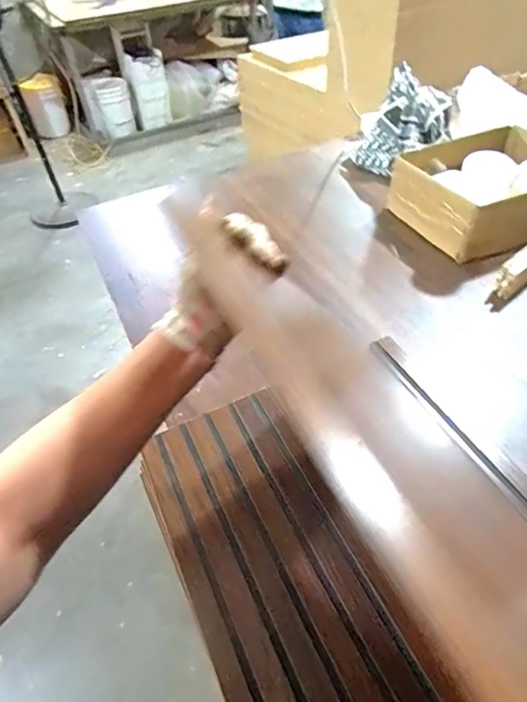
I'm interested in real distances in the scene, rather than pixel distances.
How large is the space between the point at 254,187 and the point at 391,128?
1.149 feet

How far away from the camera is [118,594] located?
4.062 ft

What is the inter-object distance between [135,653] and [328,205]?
1232mm

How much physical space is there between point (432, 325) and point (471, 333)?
64mm

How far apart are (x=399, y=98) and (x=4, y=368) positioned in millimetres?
1810

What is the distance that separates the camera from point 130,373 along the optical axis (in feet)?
1.193

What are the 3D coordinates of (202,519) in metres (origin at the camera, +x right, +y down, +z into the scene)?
(-0.066, 0.184, 0.487)

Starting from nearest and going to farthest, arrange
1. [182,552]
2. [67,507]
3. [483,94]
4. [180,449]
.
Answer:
[67,507]
[182,552]
[180,449]
[483,94]

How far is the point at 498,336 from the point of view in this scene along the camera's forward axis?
2.433 ft

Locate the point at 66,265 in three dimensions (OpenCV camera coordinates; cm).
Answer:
(-99.0, -42.9, 224.4)

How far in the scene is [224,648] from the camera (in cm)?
45.3

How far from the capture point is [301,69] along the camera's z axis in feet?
6.782

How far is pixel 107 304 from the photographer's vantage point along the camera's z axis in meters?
1.991

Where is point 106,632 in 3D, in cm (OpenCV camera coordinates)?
(-41.7, 74.8, 118.4)

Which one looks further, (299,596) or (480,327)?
(480,327)

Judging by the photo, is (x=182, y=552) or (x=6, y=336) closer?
(x=182, y=552)

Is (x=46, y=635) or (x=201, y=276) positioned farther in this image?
(x=46, y=635)

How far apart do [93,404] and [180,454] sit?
0.632 ft

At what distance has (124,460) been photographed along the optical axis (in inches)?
14.52

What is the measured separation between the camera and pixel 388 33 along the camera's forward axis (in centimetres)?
153.5

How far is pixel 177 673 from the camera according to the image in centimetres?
114.9

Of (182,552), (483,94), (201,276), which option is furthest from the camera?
(483,94)

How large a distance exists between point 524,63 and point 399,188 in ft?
6.175
